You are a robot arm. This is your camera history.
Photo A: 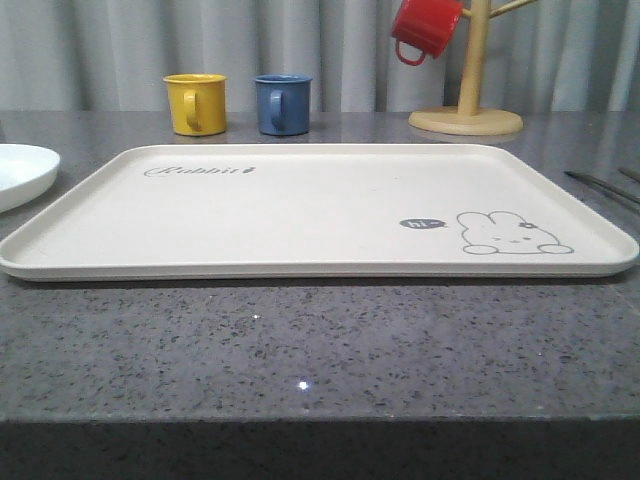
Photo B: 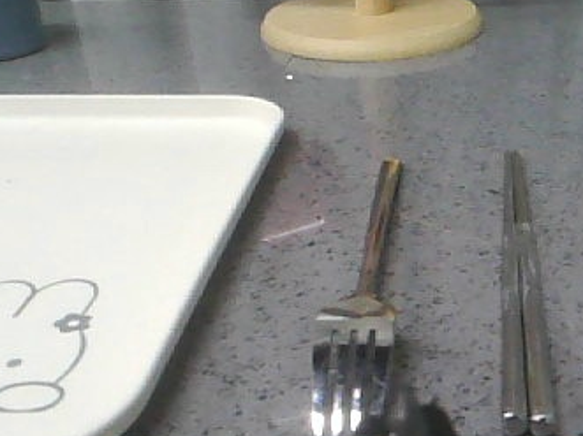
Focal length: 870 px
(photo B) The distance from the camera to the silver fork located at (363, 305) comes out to 10.2 inches.
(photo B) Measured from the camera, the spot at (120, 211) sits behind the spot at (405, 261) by 2.1 inches.
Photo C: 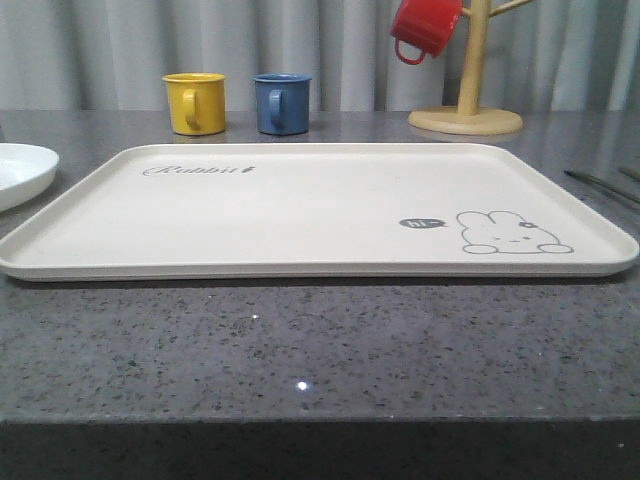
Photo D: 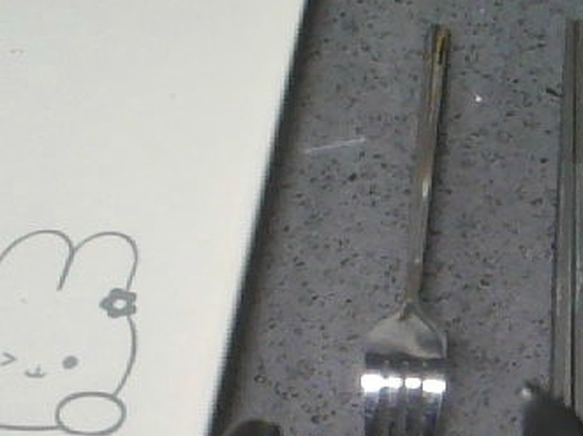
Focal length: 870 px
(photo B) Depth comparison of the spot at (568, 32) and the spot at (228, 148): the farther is the spot at (568, 32).
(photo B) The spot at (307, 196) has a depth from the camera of 14.4 inches.
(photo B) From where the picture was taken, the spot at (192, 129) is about 17.4 inches away.
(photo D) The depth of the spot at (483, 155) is 12.0 inches.
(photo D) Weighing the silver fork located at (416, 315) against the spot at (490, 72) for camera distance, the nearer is the silver fork located at (416, 315).
